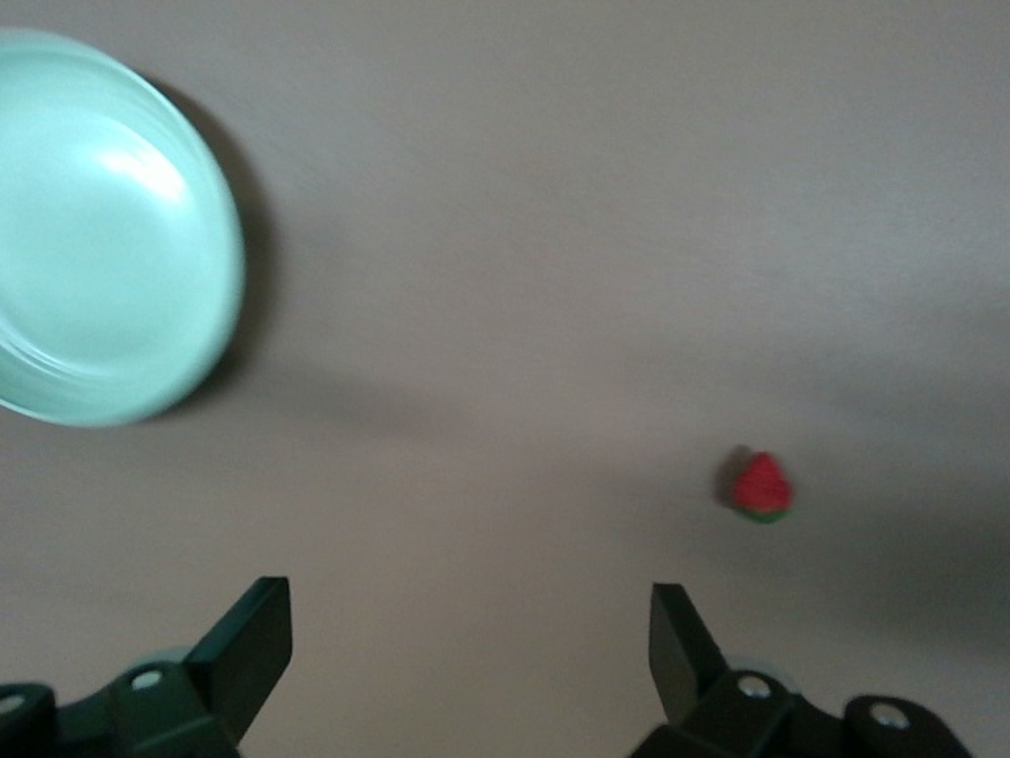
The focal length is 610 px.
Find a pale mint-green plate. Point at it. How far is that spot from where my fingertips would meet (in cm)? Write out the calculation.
Where the fingertips would meet: at (471, 617), depth ≈ 16.4 cm
Pale mint-green plate: at (120, 237), depth ≈ 33.7 cm
Forward = object depth − fingertip depth = 33.7 − 16.4 = 17.3 cm
Right of the fingertips ≈ -20.6 cm
Down from the fingertips ≈ -14.5 cm
Straight-line distance = √(forward² + right² + down²) = √(17.3² + (-20.6)² + (-14.5)²) = 30.6 cm
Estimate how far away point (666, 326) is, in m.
0.34
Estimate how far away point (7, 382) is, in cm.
34.5
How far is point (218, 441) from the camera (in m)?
0.36
